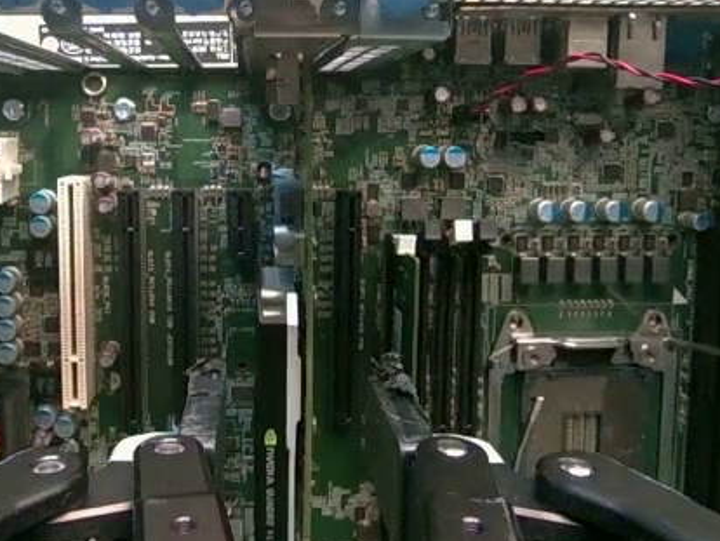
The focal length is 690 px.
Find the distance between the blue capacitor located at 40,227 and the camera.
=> 10.0 inches.
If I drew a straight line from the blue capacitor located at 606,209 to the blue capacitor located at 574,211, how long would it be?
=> 0.5 inches.
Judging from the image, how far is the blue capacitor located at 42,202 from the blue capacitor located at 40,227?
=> 0.4 inches.
